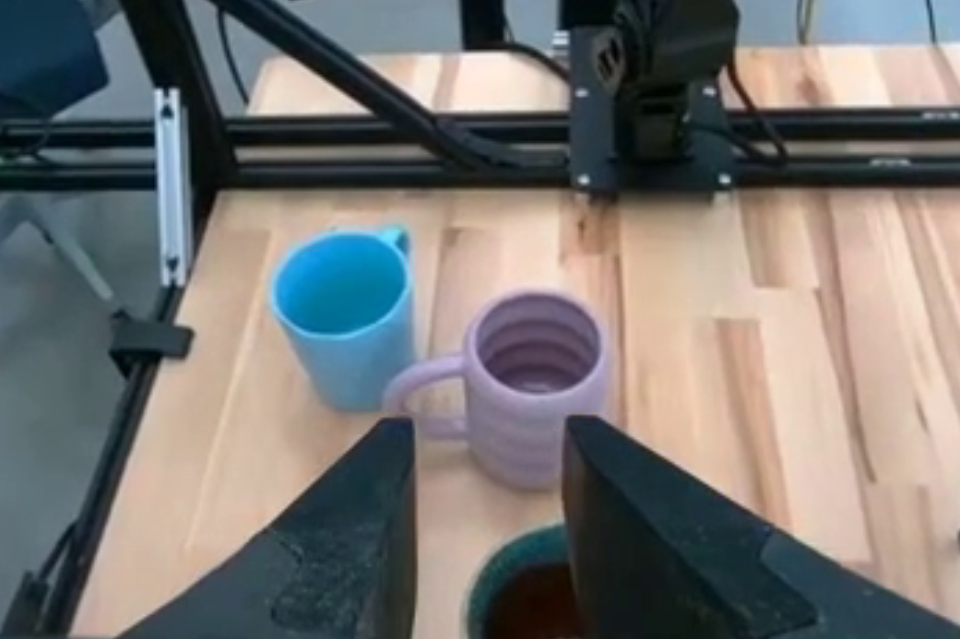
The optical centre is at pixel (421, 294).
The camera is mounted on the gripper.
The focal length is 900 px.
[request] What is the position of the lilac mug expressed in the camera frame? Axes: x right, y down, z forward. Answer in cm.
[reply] (7.5, 4.1, 55.1)
